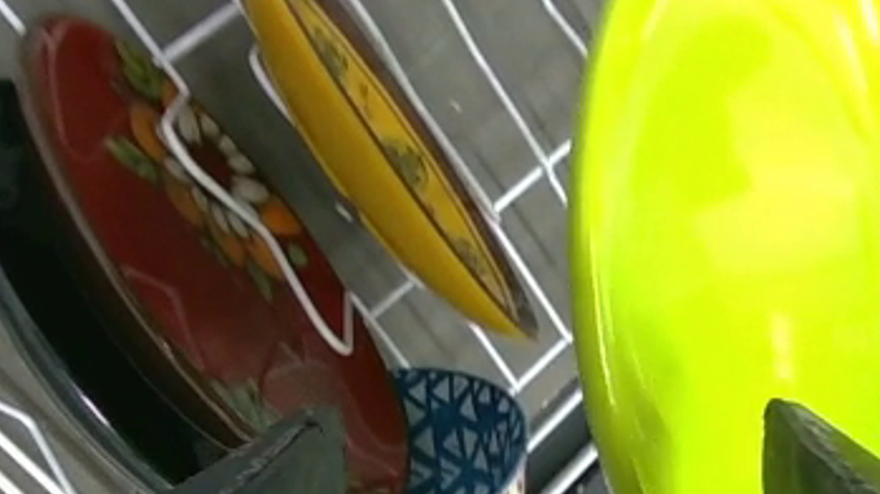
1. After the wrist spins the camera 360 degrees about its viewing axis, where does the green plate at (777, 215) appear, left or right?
Right.
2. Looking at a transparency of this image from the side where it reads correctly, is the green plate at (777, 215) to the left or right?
Right.
